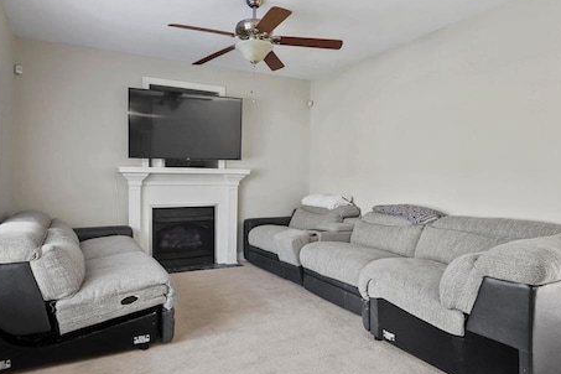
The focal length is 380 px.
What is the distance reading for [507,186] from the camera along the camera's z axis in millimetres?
3153

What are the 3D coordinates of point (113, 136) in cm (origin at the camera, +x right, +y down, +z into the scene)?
(-190, -56, 428)

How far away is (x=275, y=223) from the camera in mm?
5009

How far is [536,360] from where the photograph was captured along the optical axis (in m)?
1.80

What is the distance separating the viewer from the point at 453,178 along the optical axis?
358 centimetres

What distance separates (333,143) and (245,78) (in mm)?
1436

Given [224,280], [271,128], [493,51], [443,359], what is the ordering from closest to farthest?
[443,359]
[493,51]
[224,280]
[271,128]

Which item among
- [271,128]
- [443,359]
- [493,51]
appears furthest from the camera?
[271,128]

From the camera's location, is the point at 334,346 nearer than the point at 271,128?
Yes

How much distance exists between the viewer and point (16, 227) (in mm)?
2277

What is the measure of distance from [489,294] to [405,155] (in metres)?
2.33

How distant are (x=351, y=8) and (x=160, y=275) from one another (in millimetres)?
2577

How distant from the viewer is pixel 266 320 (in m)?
2.96

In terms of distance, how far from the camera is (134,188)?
14.2 ft

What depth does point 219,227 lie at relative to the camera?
16.0 feet

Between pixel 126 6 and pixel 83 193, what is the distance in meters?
2.04

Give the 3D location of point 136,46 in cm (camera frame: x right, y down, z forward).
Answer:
(-155, -150, 410)

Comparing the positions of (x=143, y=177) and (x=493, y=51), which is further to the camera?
(x=143, y=177)

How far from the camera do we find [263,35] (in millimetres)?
2913

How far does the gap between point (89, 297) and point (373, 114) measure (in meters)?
3.50

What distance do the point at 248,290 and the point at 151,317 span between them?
144 centimetres

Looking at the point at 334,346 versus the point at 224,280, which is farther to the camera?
the point at 224,280

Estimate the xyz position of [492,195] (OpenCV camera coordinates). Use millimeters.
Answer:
(1739, 74, 3257)
